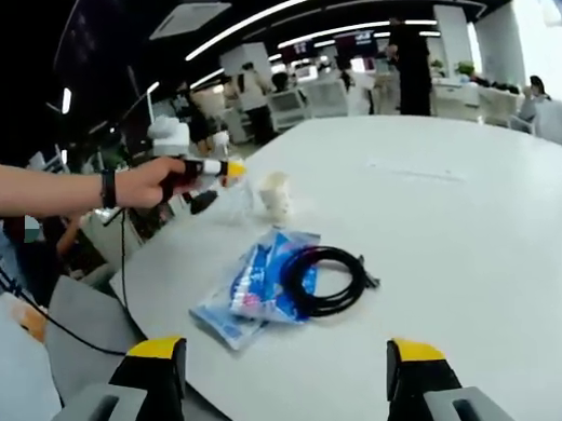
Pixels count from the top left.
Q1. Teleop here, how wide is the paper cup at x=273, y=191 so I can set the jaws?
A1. Something like 2.1in.

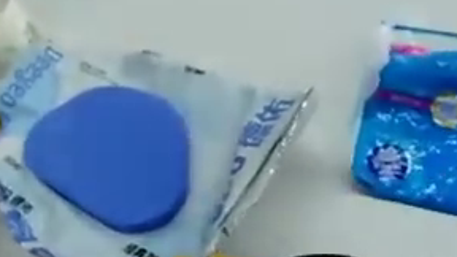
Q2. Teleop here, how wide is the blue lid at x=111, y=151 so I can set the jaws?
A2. Something like 2.6in.

